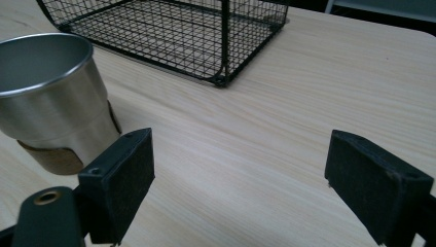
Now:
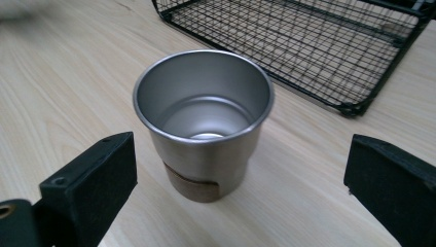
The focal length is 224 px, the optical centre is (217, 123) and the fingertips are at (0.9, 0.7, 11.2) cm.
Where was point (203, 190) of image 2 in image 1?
[58, 159]
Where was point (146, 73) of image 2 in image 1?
out of view
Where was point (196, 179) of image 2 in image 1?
[44, 146]
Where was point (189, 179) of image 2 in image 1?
[40, 148]
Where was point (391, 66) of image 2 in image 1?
[261, 44]
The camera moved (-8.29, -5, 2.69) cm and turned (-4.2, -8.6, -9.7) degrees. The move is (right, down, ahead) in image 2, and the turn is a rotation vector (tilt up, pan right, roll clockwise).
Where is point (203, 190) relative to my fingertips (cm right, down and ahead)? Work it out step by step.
Same point in image 1: (58, 159)
Lens distortion: small
Corrected for the turn = (58, 159) rotated by (4.2, 8.6, 9.7) degrees = (102, 118)
Shift in x = 102 - 203 = -101 px
Pixels from centre = 102 - 217 = -115 px
Depth = (focal length × move right - pixels from centre × move ahead) / shift = (224 × (-8.29) - (-115) × 2.69) / (-101) = (-1856.96 - (-309.35)) / (-101) = -1547.61 / (-101) = 15.3 cm
Right of the camera = (x - centre x) × depth / focal length = (203 - 217) × 15.3 / 224 = -1.0 cm
Down from the camera = (y - centre y) × depth / focal length = (190 - 123) × 15.3 / 224 = 4.6 cm
From the fingertips = (right, down, depth) - fingertips = (-1.0, 4.6, 15.3) - (0.9, 0.7, 11.2) = (-1.9, 3.9, 4.1) cm
Between the fingers? no
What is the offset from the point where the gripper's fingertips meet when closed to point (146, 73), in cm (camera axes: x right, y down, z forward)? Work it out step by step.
Same point in image 1: out of view, so can't triangulate
Depth by eye ≈ 13.7 cm
Right of the camera = (x - centre x) × depth / focal length = (146 - 217) × 13.7 / 224 = -4.3 cm
Down from the camera = (y - centre y) × depth / focal length = (73 - 123) × 13.7 / 224 = -3.1 cm
From the fingertips = (right, down, depth) - fingertips = (-4.3, -3.1, 13.7) - (0.9, 0.7, 11.2) = (-5.2, -3.8, 2.5) cm
Between the fingers? no
